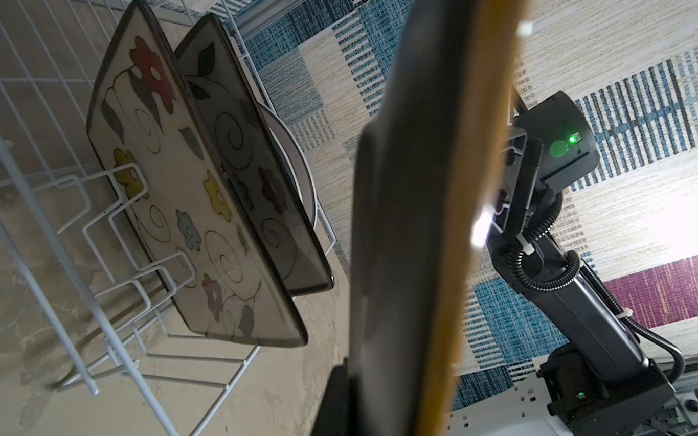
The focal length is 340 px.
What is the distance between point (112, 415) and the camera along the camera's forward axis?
12.65 inches

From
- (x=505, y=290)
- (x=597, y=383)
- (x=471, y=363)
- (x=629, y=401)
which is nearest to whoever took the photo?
(x=629, y=401)

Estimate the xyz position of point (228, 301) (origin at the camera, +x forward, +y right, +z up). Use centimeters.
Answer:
(28.8, -9.4, -6.1)

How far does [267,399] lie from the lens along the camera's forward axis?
1.574ft

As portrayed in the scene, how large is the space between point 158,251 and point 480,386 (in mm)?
826

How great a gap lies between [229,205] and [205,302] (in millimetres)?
132

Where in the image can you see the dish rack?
(9, 106)

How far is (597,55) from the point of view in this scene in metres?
0.577

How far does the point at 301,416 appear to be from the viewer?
0.528 meters

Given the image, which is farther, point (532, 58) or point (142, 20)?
point (532, 58)

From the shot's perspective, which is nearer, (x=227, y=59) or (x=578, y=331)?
(x=227, y=59)

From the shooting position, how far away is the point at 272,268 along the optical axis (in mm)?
226

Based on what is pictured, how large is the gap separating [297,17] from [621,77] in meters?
0.645

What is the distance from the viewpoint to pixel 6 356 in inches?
10.79

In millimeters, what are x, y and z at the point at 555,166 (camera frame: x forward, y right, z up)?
(287, 183, 43)

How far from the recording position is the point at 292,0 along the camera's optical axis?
690 mm

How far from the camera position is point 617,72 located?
0.575m

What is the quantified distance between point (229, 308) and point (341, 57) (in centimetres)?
57.7
